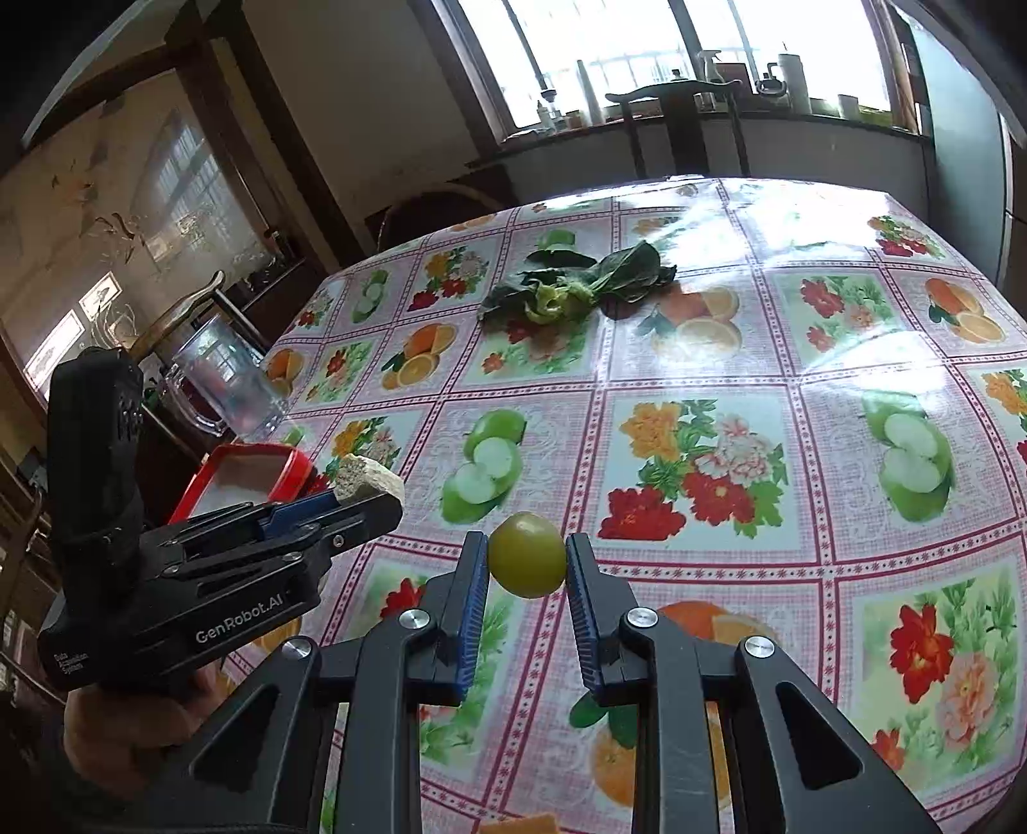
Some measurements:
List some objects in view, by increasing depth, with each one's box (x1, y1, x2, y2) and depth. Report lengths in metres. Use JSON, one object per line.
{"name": "green leafy vegetable", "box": [478, 229, 677, 325], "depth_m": 0.299}
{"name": "clear glass mug", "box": [166, 317, 286, 443], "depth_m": 0.335}
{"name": "dark wooden chair", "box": [377, 183, 504, 252], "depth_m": 1.500}

